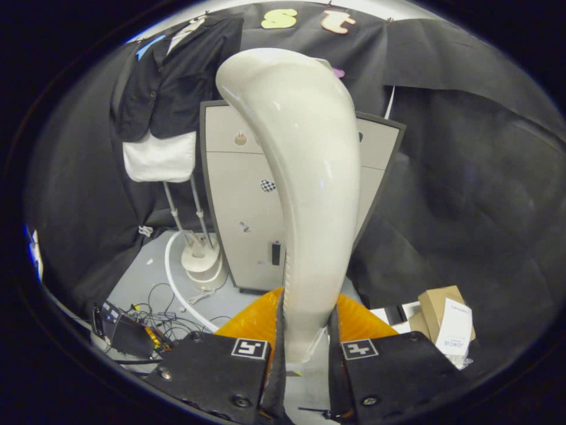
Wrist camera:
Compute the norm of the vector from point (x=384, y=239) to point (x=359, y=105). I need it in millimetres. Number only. 909
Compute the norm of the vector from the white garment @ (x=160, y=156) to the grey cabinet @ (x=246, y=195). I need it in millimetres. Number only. 332
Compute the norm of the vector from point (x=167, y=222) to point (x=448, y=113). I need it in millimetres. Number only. 2079
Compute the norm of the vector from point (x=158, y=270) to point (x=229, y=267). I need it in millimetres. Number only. 833
